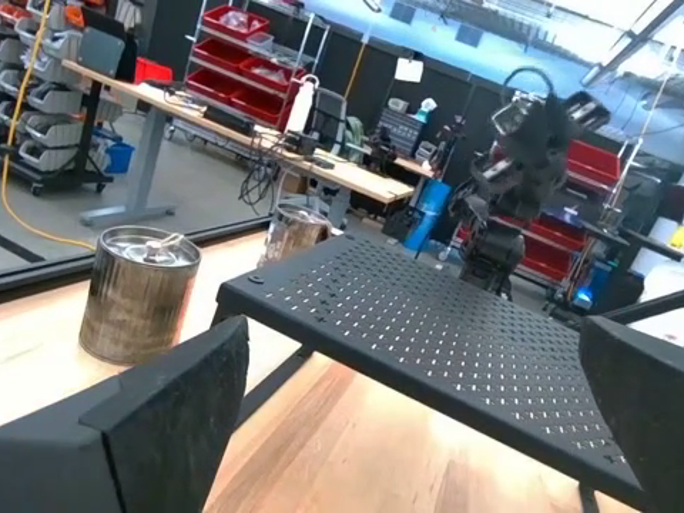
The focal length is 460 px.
What's the depth to the perforated tray at [490, 349]?
[1] 0.28 m [2] 0.15 m

1

Is it the silver holder at [140, 297] or point [640, 161] that's closer to the camera?
[1] the silver holder at [140, 297] [2] point [640, 161]

1

Is point [100, 67] or point [627, 148] the nearer one?
[1] point [100, 67] [2] point [627, 148]

1

